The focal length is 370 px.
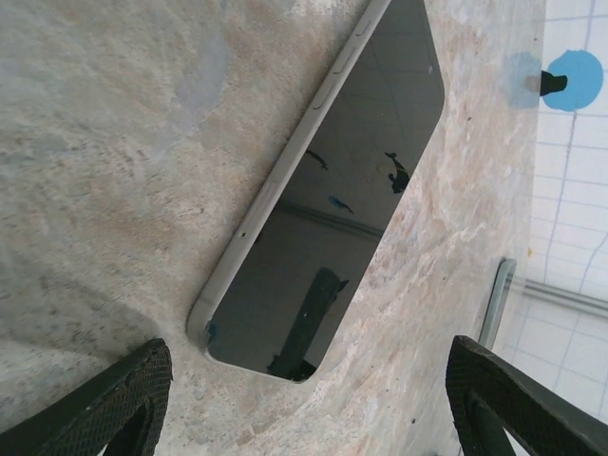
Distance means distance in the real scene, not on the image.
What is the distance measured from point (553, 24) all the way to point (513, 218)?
9.05 inches

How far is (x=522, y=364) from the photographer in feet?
2.841

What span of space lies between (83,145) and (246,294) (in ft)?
0.182

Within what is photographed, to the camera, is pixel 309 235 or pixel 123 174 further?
pixel 309 235

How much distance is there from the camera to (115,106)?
74mm

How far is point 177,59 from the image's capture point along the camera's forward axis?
8.1 cm

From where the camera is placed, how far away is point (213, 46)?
8.8 cm

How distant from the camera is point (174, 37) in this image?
80mm

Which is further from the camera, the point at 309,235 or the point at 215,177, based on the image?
the point at 309,235

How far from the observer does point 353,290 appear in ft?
0.513

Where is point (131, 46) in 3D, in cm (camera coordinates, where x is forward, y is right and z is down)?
(7.3, -3.4, -3.7)

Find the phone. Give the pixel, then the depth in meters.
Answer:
(332,190), 0.126 meters

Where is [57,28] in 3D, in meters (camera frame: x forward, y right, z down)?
(0.064, -0.042, -0.035)

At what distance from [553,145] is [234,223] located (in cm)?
56.7

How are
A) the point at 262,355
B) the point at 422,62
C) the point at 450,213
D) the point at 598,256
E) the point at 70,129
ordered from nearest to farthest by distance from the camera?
the point at 70,129, the point at 262,355, the point at 422,62, the point at 450,213, the point at 598,256

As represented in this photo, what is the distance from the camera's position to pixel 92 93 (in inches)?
2.76

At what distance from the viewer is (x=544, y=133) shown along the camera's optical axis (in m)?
0.507

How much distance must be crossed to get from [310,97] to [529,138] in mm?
437
